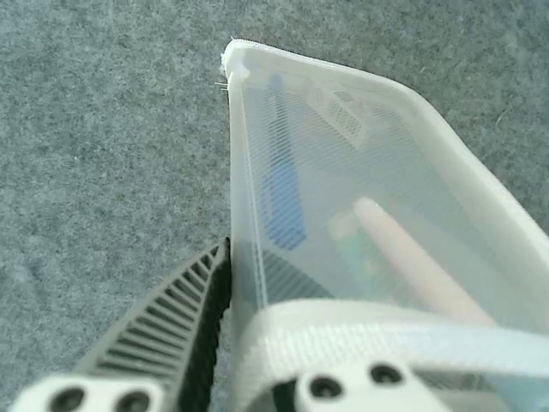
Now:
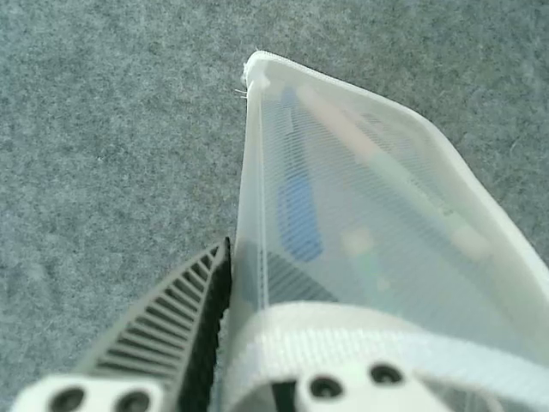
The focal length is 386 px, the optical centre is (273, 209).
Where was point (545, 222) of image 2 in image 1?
[536, 196]
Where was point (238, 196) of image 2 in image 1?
[221, 188]
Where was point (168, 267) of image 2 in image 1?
[153, 262]
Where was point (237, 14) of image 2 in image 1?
[207, 0]
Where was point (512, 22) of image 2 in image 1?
out of view
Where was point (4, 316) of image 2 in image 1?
out of view
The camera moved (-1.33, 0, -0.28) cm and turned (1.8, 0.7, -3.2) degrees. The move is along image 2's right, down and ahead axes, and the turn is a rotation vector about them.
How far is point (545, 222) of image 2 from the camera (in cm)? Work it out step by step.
Same point in image 1: (536, 196)
Lens distortion: small
With the camera's turn undone = (536, 196) rotated by (-1.8, -0.7, 3.2) degrees = (529, 223)
Parallax in x = 529 - 545 = -16 px
Pixels from centre = 529 - 273 = 256 px
Depth = (focal length * move right - pixels from centre * move ahead) / parallax = (386 * (-1.33) - 256 * (-0.28)) / (-16) = (-513.38 - (-71.68)) / (-16) = -441.7 / (-16) = 27.6 cm
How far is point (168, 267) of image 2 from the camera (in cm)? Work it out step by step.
Same point in image 1: (153, 262)
Lens distortion: small
With the camera's turn undone = (153, 262) rotated by (-1.8, -0.7, 3.2) degrees = (144, 268)
Parallax in x = 144 - 168 = -24 px
Pixels from centre = 144 - 273 = -129 px
Depth = (focal length * move right - pixels from centre * move ahead) / parallax = (386 * (-1.33) - (-129) * (-0.28)) / (-24) = (-513.38 - 36.12) / (-24) = -549.5 / (-24) = 22.9 cm
